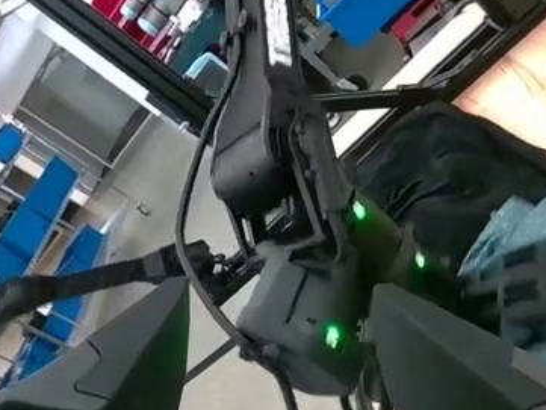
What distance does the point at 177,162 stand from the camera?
4.769 meters

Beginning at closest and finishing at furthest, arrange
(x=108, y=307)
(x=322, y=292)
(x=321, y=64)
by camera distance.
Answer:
(x=322, y=292)
(x=321, y=64)
(x=108, y=307)

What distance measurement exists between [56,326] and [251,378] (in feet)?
7.434

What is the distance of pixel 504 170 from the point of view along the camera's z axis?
502 millimetres

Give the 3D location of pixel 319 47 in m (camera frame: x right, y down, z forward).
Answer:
(0.239, -0.820, 2.597)

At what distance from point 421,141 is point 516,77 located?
132 mm

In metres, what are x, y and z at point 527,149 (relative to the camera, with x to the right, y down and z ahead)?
(0.245, -0.054, 0.492)

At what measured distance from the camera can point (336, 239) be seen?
272mm

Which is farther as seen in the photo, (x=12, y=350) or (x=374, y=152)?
(x=12, y=350)

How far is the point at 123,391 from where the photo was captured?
2.33 inches

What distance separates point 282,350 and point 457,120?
411 millimetres

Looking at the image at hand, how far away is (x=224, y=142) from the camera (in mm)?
314

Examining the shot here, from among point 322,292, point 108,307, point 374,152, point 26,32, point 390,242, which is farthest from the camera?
point 26,32

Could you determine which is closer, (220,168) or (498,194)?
(220,168)

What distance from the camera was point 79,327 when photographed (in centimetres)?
373.9

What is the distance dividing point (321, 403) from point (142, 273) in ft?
3.260

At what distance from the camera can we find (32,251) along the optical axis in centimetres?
361.2

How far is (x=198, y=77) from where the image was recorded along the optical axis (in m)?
2.438

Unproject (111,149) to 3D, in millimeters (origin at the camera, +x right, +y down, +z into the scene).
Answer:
(-1775, -611, 5249)

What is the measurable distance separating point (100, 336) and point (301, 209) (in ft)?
0.713

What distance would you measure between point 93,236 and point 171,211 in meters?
1.068

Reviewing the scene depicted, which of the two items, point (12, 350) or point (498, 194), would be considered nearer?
point (498, 194)

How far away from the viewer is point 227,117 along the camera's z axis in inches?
12.59
